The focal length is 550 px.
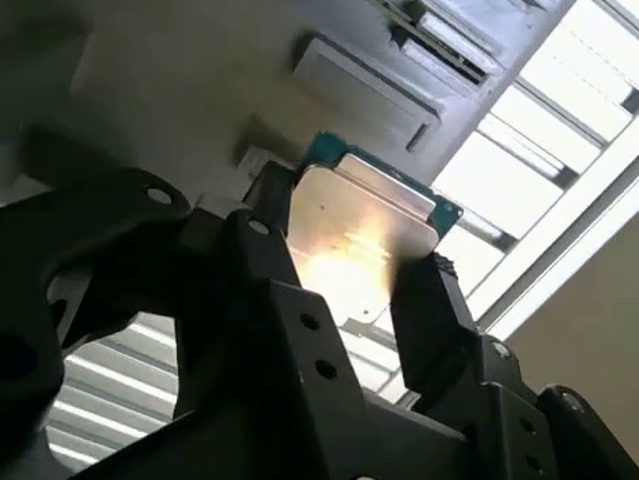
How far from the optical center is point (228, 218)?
113 mm

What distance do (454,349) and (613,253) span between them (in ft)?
4.146

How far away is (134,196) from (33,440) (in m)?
0.050

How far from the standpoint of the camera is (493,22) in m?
0.198

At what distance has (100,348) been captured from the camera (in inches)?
11.62

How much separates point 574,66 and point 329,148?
0.135 metres

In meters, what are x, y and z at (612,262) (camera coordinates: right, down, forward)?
(0.673, 0.052, 1.228)

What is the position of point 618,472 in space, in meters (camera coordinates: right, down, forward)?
(0.052, 0.041, 0.092)

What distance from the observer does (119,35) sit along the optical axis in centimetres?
20.5

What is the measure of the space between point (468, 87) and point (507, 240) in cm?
9.5

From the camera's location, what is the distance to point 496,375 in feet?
0.351

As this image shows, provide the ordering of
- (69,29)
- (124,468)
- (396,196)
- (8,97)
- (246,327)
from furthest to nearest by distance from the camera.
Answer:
(69,29), (8,97), (396,196), (246,327), (124,468)

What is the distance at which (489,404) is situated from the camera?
9.4 centimetres

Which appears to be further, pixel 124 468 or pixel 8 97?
pixel 8 97

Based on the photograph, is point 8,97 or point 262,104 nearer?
point 8,97

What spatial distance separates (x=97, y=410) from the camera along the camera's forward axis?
319mm

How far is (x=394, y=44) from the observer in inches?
8.05

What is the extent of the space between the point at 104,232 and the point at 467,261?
20.4 cm

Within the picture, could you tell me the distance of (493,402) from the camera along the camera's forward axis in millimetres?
94

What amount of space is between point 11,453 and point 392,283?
10.8cm

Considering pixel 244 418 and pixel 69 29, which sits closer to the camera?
pixel 244 418

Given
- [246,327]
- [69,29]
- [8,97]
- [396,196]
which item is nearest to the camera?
[246,327]

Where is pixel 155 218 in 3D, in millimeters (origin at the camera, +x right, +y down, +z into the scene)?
(-30, -4, 100)
